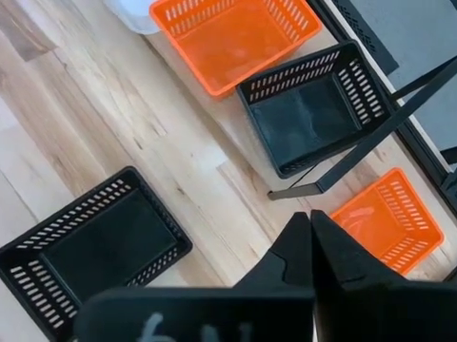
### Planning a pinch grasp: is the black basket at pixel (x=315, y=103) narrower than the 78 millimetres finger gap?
no

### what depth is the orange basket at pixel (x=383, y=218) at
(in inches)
Close to 17.2 inches.

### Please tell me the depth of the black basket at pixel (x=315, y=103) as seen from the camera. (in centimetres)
I'd estimate 39.4 centimetres.

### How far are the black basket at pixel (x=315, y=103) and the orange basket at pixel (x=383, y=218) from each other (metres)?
About 0.190 metres apart.

